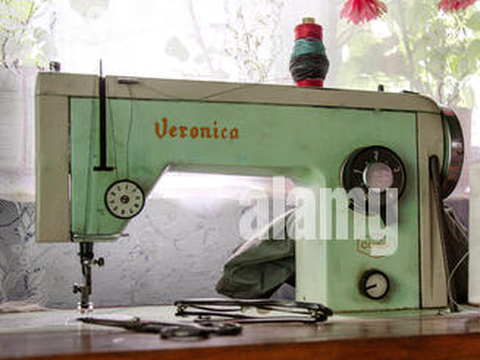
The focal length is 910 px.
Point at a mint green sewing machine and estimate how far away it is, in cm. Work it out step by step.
Position in the image: (263, 143)
Endpoints: (37, 134), (445, 196)
Size in the image = sqrt((445 - 37)^2 + (196 - 134)^2) = 413 px
Actual size: about 40.1 cm
Depth = focal length * actual size / size in the image = 910 * 40.1 / 413 = 88.4 cm
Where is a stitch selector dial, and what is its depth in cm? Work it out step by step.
Position in the image: (373, 175)
Endpoints: (342, 182), (404, 168)
Size in the image = sqrt((404 - 342)^2 + (182 - 168)^2) = 64 px
Actual size: about 6.3 cm
Depth = focal length * actual size / size in the image = 910 * 6.3 / 64 = 89.6 cm
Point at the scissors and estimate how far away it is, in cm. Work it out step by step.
Position in the image: (165, 326)
Endpoints: (78, 319), (238, 332)
Size in the image = sqrt((238 - 78)^2 + (332 - 319)^2) = 161 px
Actual size: about 12.7 cm
Depth = focal length * actual size / size in the image = 910 * 12.7 / 161 = 71.8 cm
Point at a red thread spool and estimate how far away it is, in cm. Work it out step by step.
Position in the image: (308, 34)
Endpoints: (308, 18), (310, 87)
Size in the image = sqrt((310 - 308)^2 + (87 - 18)^2) = 69 px
Actual size: about 7.1 cm
Depth = focal length * actual size / size in the image = 910 * 7.1 / 69 = 93.6 cm
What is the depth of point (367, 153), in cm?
90.5
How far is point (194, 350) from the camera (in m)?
0.674
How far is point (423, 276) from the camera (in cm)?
92.0
